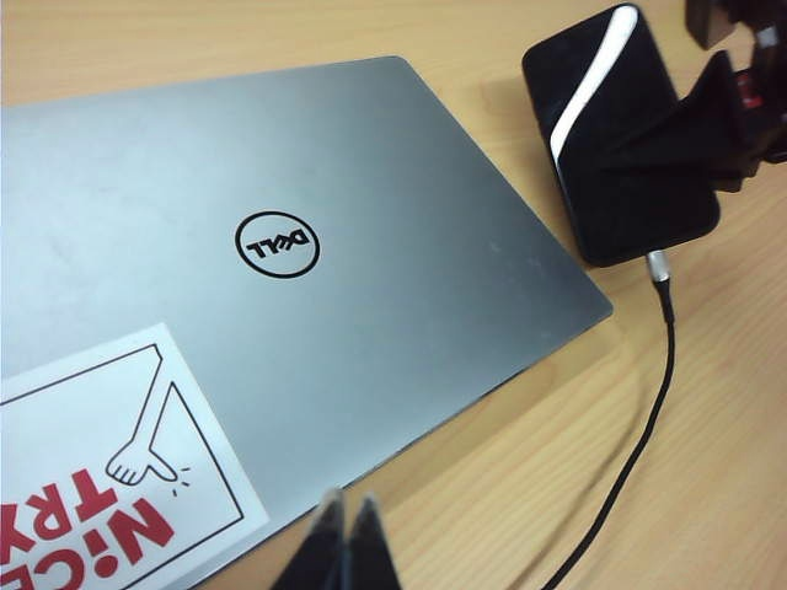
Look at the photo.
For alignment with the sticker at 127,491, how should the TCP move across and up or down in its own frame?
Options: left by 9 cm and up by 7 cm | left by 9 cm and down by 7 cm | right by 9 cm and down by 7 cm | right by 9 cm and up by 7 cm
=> left by 9 cm and down by 7 cm
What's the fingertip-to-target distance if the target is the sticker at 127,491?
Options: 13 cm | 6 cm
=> 13 cm
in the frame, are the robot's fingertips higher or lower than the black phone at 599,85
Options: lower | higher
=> lower
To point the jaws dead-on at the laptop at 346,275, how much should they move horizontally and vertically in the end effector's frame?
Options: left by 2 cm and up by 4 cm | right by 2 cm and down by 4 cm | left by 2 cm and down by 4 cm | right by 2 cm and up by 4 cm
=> left by 2 cm and down by 4 cm
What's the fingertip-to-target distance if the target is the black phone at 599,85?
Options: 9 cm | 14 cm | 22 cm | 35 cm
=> 35 cm
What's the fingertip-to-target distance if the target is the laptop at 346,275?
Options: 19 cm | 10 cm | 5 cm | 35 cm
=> 19 cm
